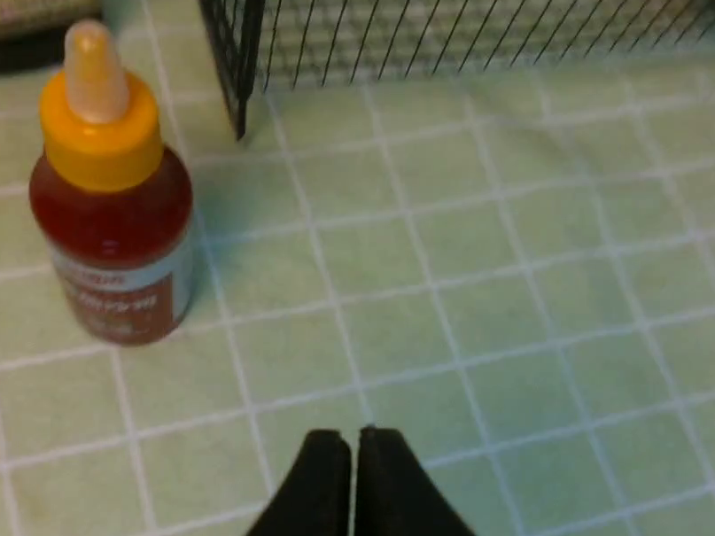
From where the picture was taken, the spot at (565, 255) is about 390 millimeters away.
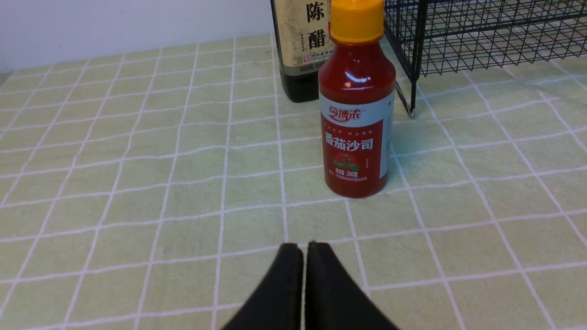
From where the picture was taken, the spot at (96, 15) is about 516 millimeters away.
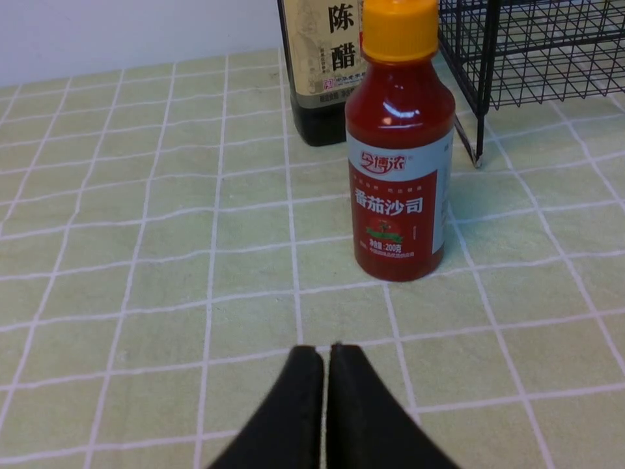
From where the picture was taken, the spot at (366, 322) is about 300 millimeters away.
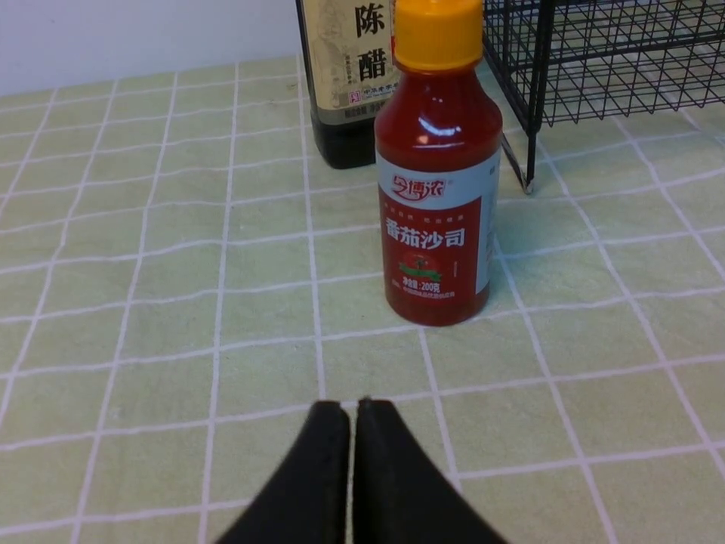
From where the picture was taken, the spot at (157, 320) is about 335 millimeters away.
